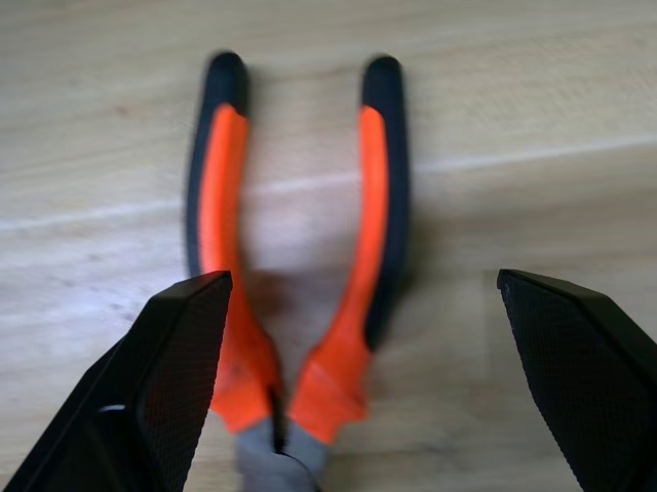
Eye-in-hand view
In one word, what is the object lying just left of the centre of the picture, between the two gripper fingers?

Pliers

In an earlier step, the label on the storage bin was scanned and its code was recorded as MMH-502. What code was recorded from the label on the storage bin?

MMH-502

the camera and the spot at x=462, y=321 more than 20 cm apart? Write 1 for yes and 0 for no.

0

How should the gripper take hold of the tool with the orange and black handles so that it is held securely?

Close the gripper firmly around one or both of the padded handles before lifting.

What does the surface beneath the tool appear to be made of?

Wood or wood-effect laminate

